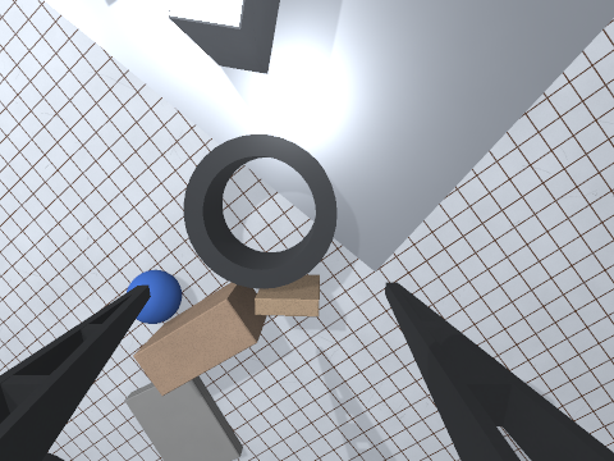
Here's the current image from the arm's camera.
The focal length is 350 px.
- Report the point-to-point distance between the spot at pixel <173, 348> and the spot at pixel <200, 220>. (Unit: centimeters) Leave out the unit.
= 9.4
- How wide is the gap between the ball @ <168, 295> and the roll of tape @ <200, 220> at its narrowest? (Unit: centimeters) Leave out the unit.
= 4.3
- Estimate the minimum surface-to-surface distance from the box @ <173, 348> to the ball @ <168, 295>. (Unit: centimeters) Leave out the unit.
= 0.5
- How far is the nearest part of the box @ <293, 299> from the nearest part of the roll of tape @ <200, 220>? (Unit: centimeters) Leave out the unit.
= 0.4
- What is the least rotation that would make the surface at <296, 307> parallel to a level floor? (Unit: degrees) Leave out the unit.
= 0
